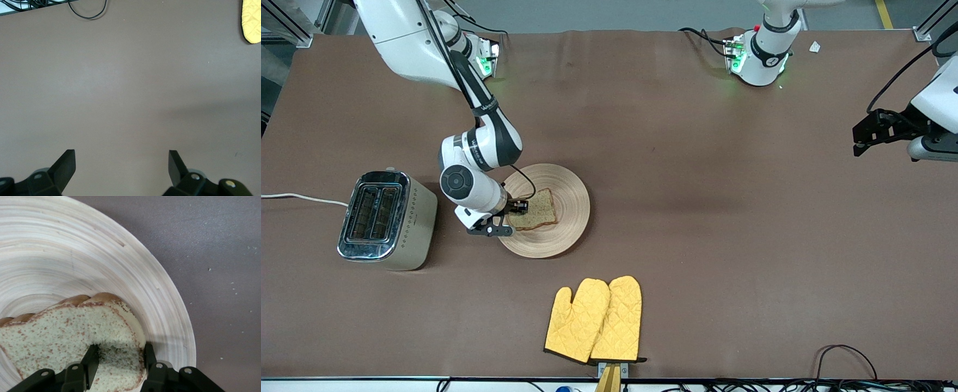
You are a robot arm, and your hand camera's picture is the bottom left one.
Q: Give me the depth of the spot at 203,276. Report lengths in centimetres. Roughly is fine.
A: Somewhere near 16cm.
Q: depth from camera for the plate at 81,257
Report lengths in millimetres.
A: Maybe 134mm.
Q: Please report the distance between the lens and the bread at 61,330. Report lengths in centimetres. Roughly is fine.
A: Looks like 15cm.
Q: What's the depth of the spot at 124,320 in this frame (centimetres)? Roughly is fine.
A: Estimated at 14cm.
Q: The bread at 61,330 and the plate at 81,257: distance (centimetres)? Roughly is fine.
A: roughly 7cm
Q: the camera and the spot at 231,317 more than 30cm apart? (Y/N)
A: N.
